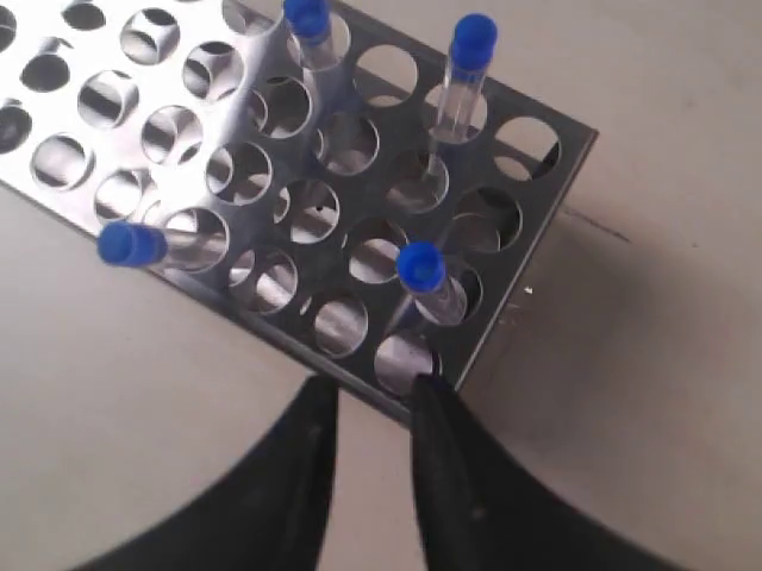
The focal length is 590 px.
Q: What is the lateral distance, with direction, from the gripper tips to the rack at (532, 233)?
A: 5 cm to the right
Q: Distance from the jaw tips to the rack at (532, 233) along the approach axis?
A: 7 cm
Q: To aim at the rack at (532, 233), must I shift up or down in what my camera sees?
A: up
